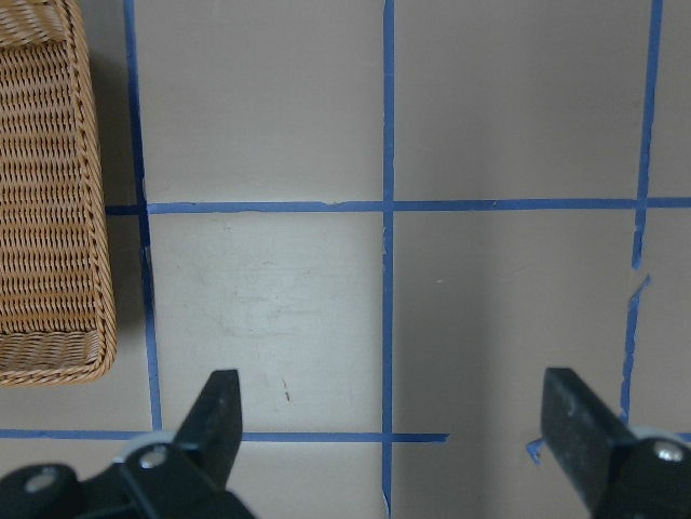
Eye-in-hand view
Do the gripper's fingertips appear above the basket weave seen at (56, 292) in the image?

No.

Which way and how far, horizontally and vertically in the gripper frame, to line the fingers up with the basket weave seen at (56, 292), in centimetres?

It's 30.3 cm left and 6.1 cm down.

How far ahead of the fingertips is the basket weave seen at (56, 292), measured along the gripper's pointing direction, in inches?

Approx. 12.2 in.

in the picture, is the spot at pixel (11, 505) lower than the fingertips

Yes.

